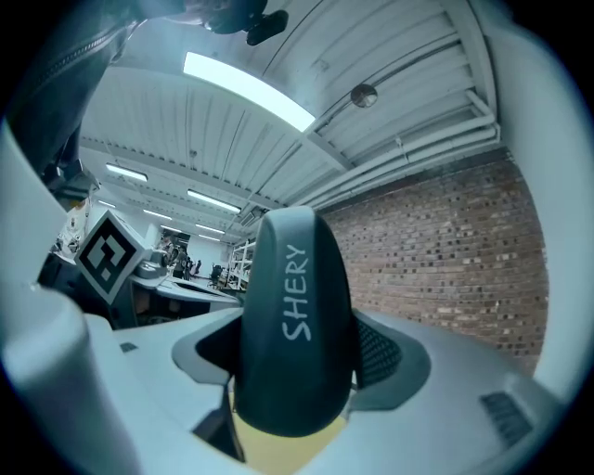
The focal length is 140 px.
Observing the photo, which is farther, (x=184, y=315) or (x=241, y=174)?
(x=241, y=174)

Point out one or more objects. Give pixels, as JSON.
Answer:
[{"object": "case", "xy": [291, 325]}]

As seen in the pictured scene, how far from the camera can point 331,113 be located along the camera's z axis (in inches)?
44.59

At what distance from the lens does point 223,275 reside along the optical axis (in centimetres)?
468.3

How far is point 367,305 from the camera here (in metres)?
1.388

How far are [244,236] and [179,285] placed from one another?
452.6 cm

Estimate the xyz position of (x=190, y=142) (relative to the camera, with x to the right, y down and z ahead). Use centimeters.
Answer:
(-161.5, -145.3, 153.8)

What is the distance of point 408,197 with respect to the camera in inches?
50.47

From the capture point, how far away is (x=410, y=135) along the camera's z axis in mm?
1113

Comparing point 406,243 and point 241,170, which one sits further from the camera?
point 241,170

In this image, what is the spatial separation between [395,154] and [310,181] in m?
1.437

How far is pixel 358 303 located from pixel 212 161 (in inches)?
119.09

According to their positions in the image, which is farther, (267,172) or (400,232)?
(267,172)

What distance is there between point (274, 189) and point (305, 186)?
665 millimetres

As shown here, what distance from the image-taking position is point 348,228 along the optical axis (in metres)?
1.882

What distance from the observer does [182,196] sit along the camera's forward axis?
3189 millimetres

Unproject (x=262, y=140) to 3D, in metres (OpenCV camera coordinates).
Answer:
(-0.475, -1.286, 1.571)

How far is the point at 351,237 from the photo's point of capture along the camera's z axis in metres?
1.808
